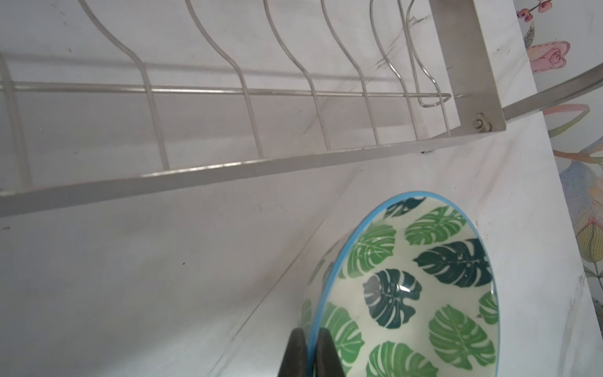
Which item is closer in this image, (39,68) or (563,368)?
(39,68)

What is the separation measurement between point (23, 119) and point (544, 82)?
2.178 feet

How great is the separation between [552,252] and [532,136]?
154 mm

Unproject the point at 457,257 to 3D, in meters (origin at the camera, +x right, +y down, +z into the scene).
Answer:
(0.081, 0.034, 0.133)

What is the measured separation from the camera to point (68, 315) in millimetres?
113

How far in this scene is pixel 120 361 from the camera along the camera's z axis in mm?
118

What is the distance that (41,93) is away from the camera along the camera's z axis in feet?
0.389

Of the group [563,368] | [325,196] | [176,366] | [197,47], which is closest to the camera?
[176,366]

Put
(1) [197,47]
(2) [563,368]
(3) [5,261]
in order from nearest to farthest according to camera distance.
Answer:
(3) [5,261] → (1) [197,47] → (2) [563,368]

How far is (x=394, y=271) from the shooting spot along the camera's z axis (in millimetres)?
146

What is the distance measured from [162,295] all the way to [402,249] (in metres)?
0.123

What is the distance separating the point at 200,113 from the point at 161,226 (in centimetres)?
5.9

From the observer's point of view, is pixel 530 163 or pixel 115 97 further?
pixel 530 163

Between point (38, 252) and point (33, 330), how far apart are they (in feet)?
0.092

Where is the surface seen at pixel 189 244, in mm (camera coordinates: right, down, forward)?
(-57, 27, 138)

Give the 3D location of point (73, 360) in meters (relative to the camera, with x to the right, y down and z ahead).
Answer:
(-0.093, 0.066, 0.111)

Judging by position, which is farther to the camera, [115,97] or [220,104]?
[220,104]

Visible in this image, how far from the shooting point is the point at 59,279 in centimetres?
11.3

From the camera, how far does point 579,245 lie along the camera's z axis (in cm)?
45.4

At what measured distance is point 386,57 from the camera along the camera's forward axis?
0.228 m

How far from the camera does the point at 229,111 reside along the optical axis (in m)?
0.156

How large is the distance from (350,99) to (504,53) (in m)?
0.319

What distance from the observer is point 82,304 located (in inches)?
4.54
